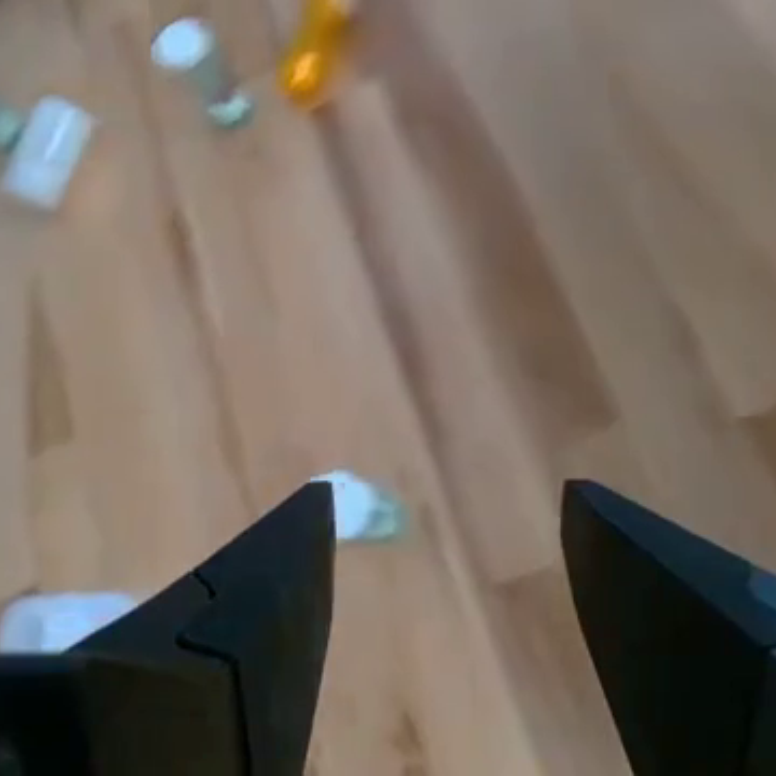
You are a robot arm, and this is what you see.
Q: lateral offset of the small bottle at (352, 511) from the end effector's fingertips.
29 mm left
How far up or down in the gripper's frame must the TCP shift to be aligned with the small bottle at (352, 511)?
104 mm down
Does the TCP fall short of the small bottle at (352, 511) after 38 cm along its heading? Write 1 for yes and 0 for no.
0
